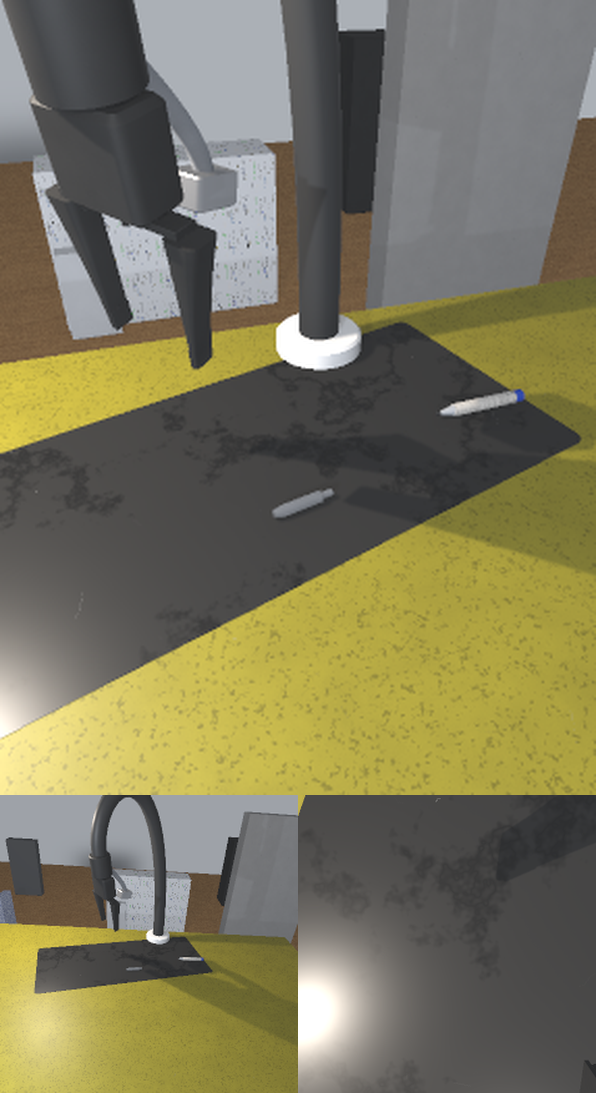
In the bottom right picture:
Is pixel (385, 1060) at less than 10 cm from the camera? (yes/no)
no
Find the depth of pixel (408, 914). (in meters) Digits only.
0.208
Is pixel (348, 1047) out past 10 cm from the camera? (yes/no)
yes
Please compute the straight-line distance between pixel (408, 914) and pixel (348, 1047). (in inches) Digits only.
3.2
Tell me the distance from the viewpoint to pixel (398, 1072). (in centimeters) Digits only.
22.0
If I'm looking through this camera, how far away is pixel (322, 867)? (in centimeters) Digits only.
20.4
